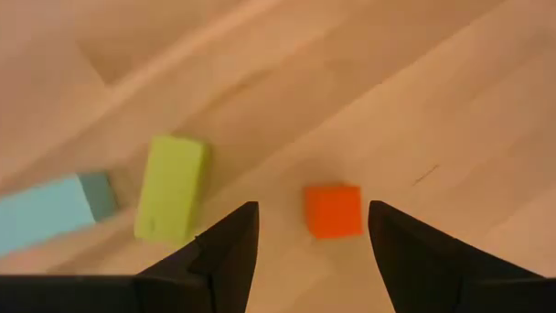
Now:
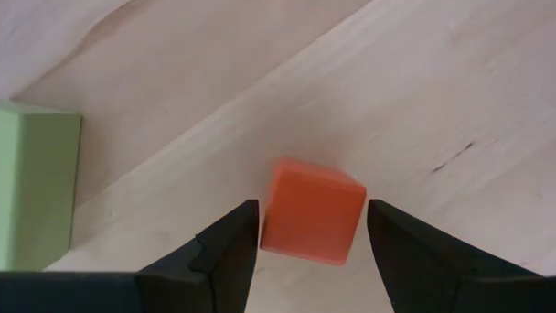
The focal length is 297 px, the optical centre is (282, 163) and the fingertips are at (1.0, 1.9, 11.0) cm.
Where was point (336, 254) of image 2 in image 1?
[352, 230]
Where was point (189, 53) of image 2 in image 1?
[277, 109]
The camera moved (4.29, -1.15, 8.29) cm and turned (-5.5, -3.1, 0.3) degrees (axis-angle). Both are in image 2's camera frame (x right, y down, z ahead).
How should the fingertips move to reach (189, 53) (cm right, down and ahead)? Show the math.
Same point in image 1: (277, 109)
Lens distortion: small
Without the rotation = (277, 109) rotated by (5.5, 3.1, -0.3) degrees = (293, 79)
Parallax in x = 293 - 189 = 104 px
Pixels from centre = 293 - 282 = 11 px
Depth = (focal length * move right - pixels from centre * move ahead) / parallax = (297 * 4.29 - 11 * 8.29) / 104 = (1274.13 - 91.19) / 104 = 1182.94 / 104 = 11.4 cm
Right of the camera = (x - centre x) * depth / focal length = (189 - 282) * 11.4 / 297 = -3.6 cm
Down from the camera = (y - centre y) * depth / focal length = (53 - 163) * 11.4 / 297 = -4.2 cm
From the fingertips = (right, down, depth) - fingertips = (-3.6, -4.2, 11.4) - (1.0, 1.9, 11.0) = (-4.6, -6.1, 0.4) cm
Between the fingers? no
